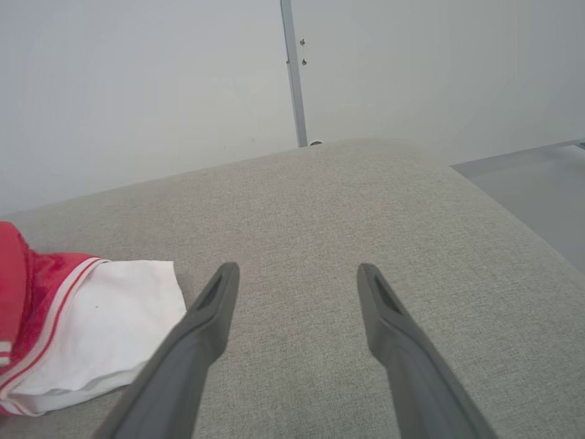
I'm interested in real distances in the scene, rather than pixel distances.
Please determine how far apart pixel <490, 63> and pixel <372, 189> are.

Roughly 65.7 centimetres.

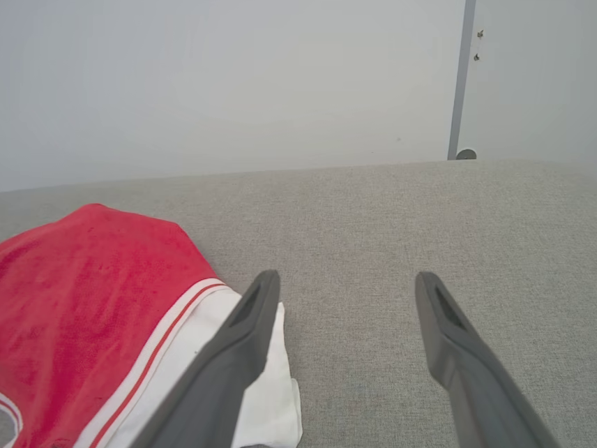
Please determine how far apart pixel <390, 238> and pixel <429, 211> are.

Roughly 6.8 centimetres.

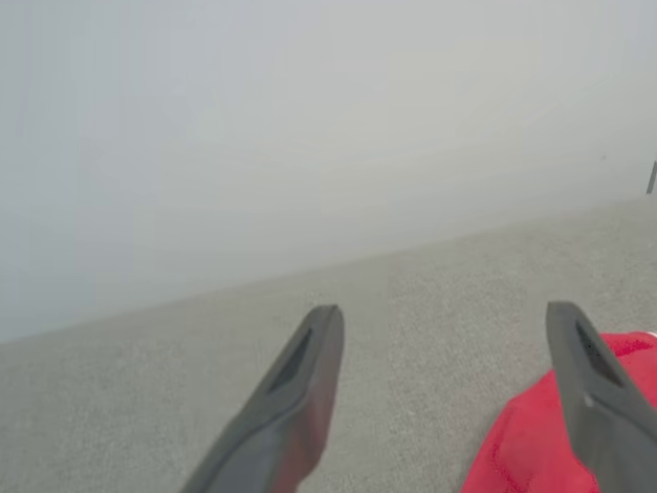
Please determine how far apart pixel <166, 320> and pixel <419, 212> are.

Roughly 34.4 centimetres.

